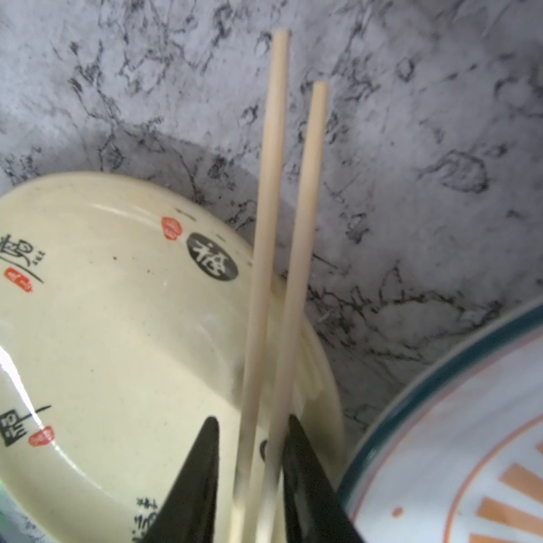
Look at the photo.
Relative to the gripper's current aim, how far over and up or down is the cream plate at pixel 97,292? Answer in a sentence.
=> Aligning the claw with the cream plate at pixel 97,292 in the gripper's own frame takes 5.5 cm to the left and 3.1 cm up.
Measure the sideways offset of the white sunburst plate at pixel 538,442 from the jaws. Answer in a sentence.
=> Measured left/right from the fingertips, the white sunburst plate at pixel 538,442 sits 7.7 cm to the right.
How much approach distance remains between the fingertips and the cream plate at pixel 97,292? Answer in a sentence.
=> Ignoring sideways offset, the cream plate at pixel 97,292 is ahead of the fingertips along the gripper's axis by 2.9 cm.
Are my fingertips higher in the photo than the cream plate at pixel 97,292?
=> No.
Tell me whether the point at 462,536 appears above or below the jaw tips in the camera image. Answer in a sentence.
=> In the camera image, the point at 462,536 is below the jaw tips.
